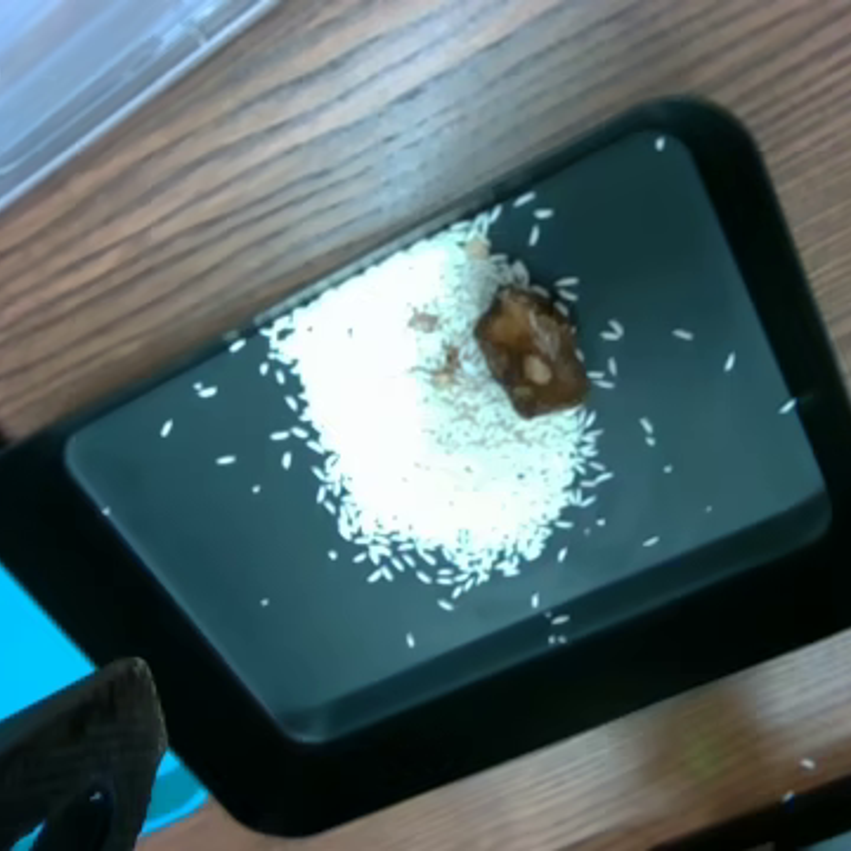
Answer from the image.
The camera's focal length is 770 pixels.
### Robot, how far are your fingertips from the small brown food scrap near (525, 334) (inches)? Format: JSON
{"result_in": 6.3}

